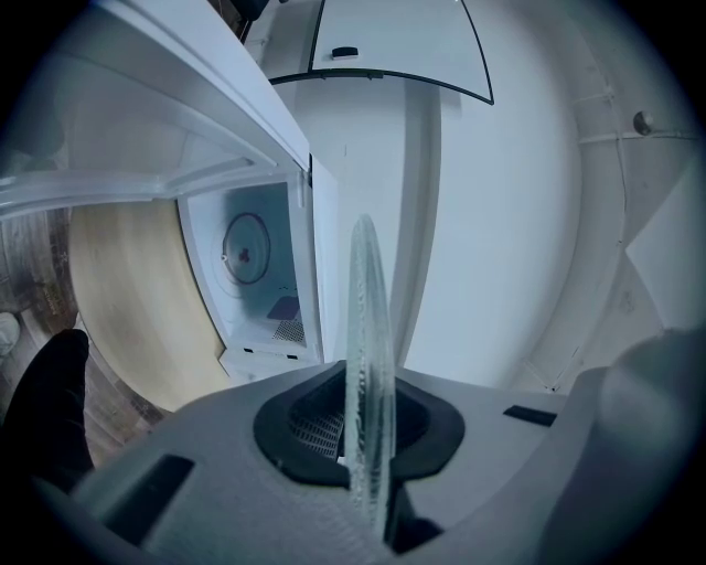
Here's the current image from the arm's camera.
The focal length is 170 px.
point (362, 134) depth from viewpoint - 744 mm
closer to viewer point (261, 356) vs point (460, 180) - point (261, 356)
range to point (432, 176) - 768 mm
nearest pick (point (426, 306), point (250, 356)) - point (250, 356)
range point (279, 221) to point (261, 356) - 351 mm
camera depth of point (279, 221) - 431 mm
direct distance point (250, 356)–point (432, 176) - 1087 mm
